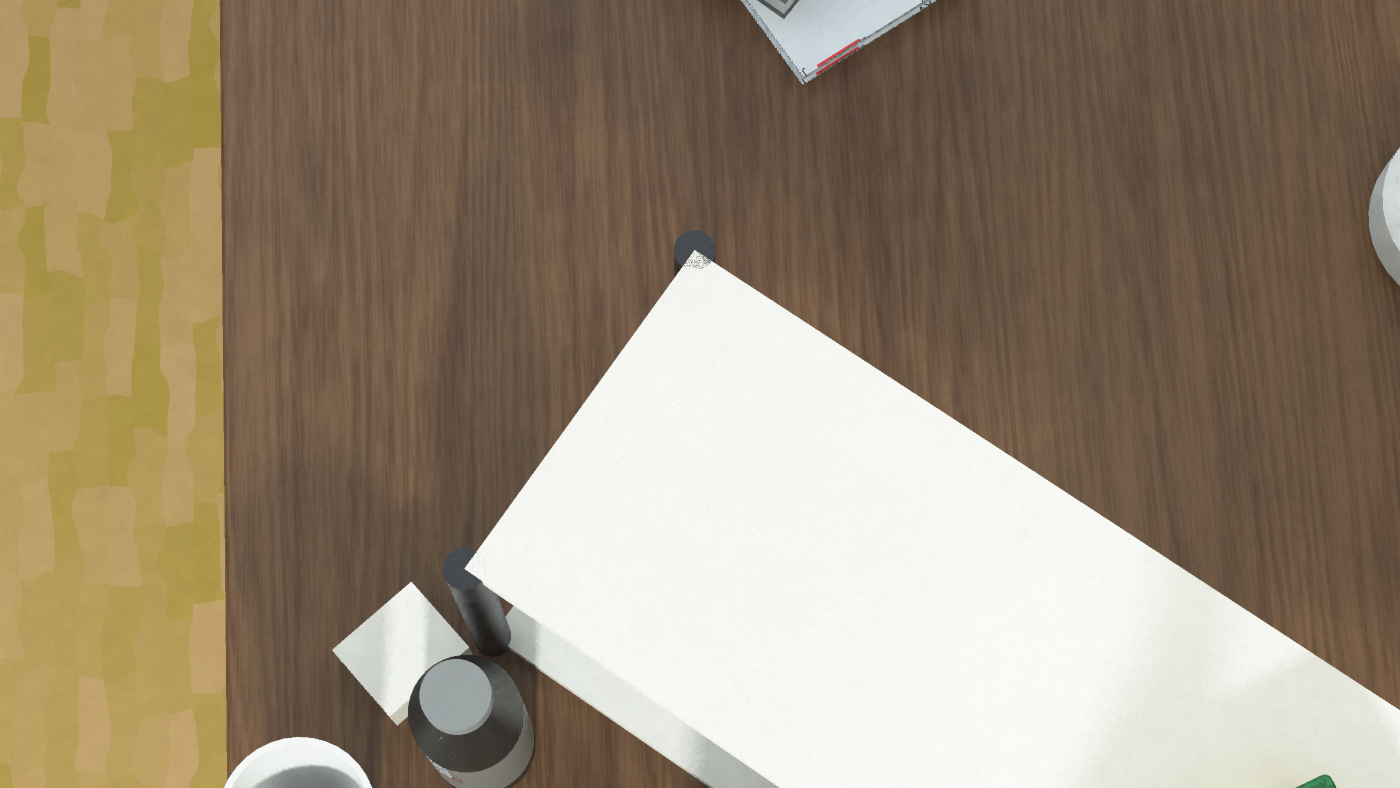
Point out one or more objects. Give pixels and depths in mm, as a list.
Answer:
- block [399,649]: 1204 mm

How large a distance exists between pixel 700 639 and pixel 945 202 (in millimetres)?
328

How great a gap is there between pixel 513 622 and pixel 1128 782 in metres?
0.323

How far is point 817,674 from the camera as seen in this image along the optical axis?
41.84 inches

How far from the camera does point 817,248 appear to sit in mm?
1290

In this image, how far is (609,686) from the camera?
1223 millimetres

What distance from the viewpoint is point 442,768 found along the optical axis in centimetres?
113.4

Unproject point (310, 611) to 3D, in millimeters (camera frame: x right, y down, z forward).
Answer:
(-187, 105, 1240)

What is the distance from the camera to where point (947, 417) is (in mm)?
1092

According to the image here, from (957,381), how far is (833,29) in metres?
0.192

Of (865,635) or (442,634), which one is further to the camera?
(442,634)

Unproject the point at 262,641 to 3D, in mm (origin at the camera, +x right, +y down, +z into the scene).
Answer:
(-210, 119, 1236)

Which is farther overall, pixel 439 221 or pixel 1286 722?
pixel 439 221

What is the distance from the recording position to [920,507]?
108.2 centimetres

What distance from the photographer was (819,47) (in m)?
1.306

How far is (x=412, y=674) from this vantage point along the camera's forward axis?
120.1 centimetres

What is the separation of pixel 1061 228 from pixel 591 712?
0.337 meters

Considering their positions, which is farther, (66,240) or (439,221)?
(66,240)
